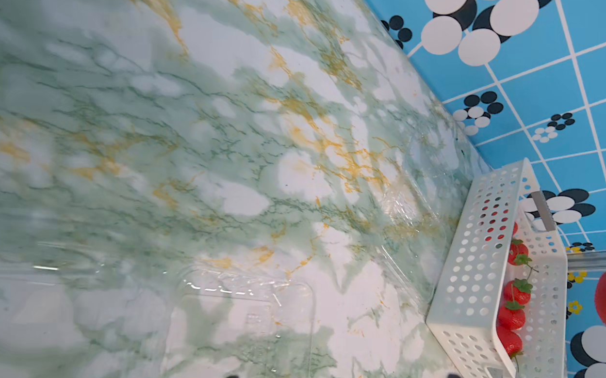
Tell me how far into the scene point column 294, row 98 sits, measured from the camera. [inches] Approx. 12.0 inches
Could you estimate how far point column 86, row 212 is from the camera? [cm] Approx. 19.2 centimetres
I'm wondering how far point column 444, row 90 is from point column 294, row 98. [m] Approx. 0.334 metres
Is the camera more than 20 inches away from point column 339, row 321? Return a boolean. False
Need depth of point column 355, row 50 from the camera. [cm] Approx. 37.9 centimetres
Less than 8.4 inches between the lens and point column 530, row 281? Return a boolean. False
